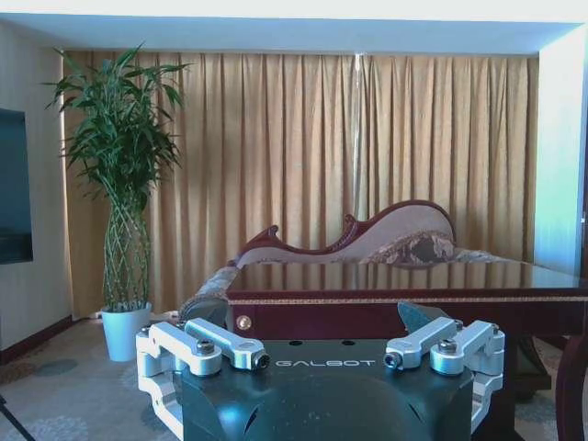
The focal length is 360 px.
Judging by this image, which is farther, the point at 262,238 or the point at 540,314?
the point at 262,238

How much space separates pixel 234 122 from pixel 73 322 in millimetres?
2259

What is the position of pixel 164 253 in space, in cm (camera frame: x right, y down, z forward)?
(-115.2, 24.6, 319.5)

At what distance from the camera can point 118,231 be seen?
2.453 m

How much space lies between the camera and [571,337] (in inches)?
44.43

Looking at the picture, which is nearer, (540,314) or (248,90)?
(540,314)

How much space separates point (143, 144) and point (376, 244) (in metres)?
1.759

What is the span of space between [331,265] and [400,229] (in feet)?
4.459

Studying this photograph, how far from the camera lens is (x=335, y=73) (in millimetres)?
3160

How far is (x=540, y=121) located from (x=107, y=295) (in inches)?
137.02

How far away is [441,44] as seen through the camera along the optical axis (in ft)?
9.233

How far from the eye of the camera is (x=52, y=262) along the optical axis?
2940 mm

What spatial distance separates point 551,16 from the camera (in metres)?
2.388

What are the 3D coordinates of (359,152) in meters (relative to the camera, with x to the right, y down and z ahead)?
(0.571, -0.650, 3.210)

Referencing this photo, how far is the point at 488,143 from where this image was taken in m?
3.274

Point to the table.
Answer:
[403, 299]

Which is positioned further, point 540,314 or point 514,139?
point 514,139

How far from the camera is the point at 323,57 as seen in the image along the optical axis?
124.14 inches
